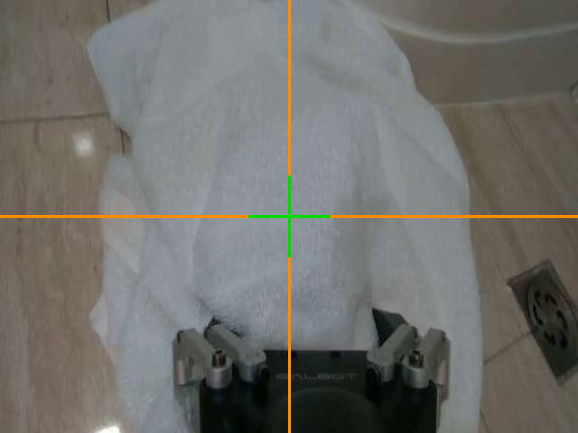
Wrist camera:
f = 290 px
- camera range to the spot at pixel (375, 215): 216 millimeters
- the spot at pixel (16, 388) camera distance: 238 millimeters
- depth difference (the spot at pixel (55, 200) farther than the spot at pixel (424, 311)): 77 millimeters
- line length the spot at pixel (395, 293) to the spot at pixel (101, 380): 253 millimeters
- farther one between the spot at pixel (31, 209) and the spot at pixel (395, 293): The spot at pixel (31, 209)
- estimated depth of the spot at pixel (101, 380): 253 millimeters
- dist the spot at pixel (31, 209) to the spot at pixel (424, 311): 359 millimeters
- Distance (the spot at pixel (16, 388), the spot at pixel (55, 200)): 128 millimeters
